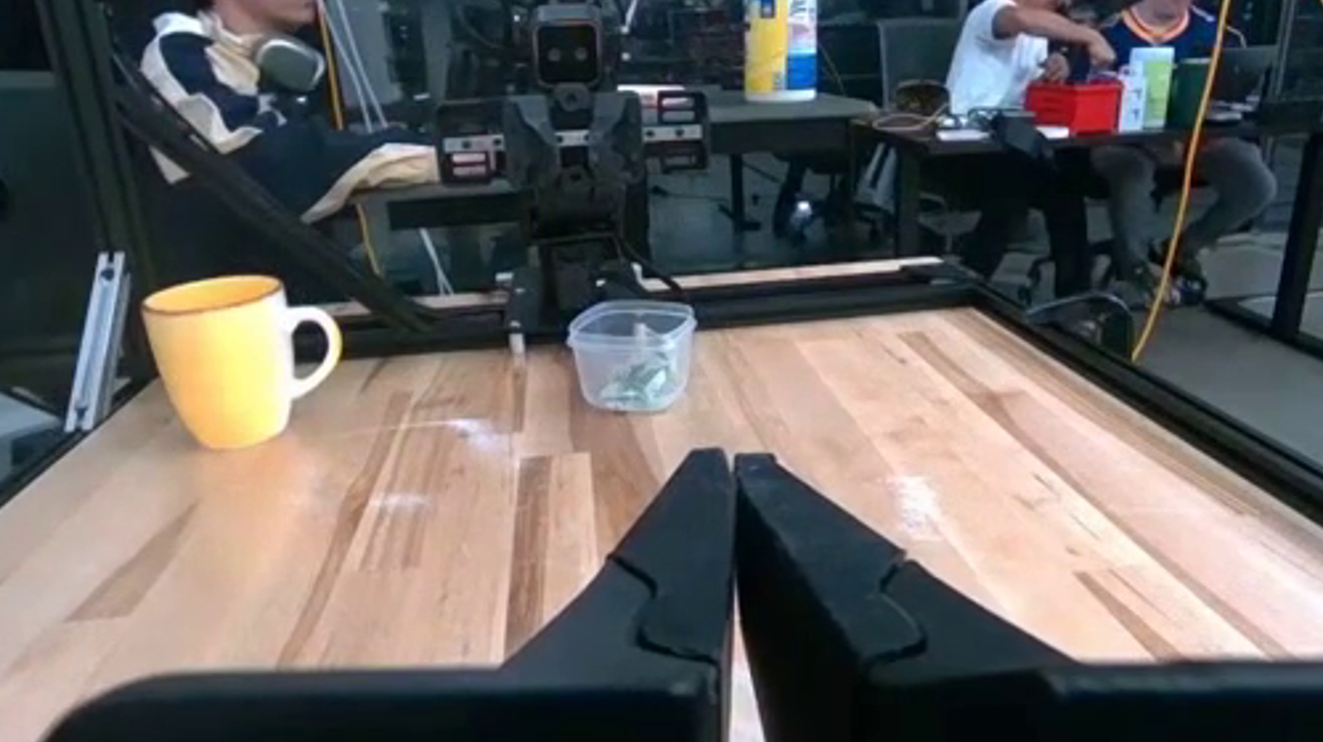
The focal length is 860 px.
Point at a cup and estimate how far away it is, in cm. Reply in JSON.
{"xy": [224, 321], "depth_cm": 54.1}
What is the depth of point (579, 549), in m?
0.452
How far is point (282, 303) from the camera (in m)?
0.571
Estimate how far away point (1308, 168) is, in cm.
269.2
